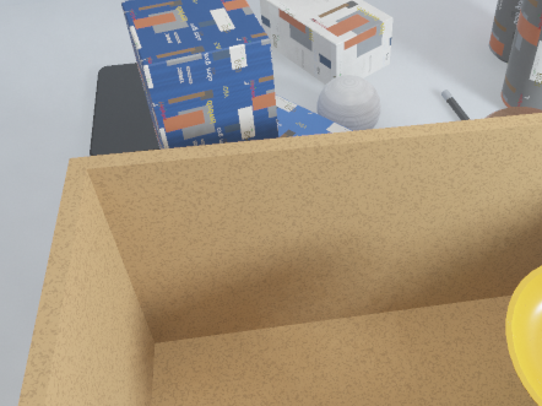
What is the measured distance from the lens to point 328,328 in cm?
44.6

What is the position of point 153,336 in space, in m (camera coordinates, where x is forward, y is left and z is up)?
(0.444, 0.078, -0.090)

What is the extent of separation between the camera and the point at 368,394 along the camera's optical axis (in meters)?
0.410

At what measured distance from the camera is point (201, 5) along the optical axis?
0.370 metres

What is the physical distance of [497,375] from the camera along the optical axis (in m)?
0.409

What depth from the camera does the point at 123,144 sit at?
0.586m

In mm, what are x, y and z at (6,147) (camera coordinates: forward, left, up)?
(605, 237, 50)

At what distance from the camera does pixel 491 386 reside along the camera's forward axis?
0.405 metres

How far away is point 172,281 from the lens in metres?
0.401

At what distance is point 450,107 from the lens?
1.982 feet

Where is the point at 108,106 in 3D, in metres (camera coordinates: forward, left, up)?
(0.625, 0.153, 0.093)

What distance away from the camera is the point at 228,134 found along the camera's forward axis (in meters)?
0.381
